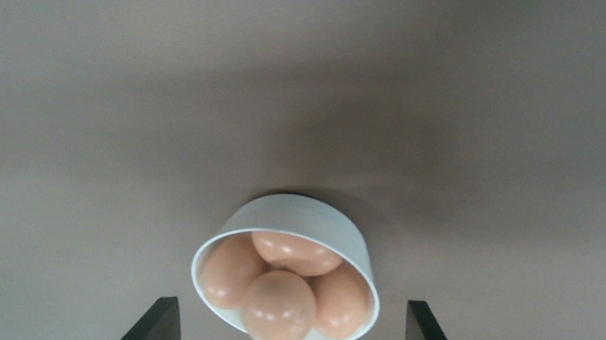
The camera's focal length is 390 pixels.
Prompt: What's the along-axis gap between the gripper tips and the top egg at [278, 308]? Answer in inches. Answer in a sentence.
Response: Projected onto the approach axis, the distance from the fingertips to the top egg at [278, 308] comes to 1.6 inches.

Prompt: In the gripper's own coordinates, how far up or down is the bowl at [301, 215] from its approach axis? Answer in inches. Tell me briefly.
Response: It's 1.0 inches up.

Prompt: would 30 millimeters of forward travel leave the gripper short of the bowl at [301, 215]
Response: Yep.

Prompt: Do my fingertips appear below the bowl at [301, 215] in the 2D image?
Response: Yep.

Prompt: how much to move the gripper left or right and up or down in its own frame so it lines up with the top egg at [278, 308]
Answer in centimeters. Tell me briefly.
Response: Move 1.2 centimeters left and 2.1 centimeters down.

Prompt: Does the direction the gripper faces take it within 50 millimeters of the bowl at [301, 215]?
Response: Yep.

